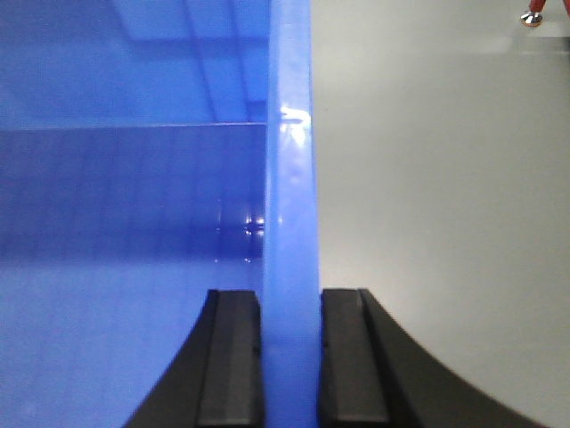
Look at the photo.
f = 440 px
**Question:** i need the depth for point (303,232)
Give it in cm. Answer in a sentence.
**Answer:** In this image, the depth of point (303,232) is roughly 12.9 centimetres.

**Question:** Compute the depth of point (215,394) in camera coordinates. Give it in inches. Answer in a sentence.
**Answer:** Point (215,394) is at a depth of 3.1 inches.

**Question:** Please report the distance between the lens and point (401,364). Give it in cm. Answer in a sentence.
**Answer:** The range from the camera to point (401,364) is 8.1 centimetres.

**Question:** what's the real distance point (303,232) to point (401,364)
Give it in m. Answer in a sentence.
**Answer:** Going straight from point (303,232) to point (401,364) covers 0.054 metres.

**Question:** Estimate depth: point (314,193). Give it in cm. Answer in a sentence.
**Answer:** Relative to the camera, point (314,193) sits at a depth of 14.3 centimetres.

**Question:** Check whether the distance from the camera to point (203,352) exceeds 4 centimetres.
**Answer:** yes

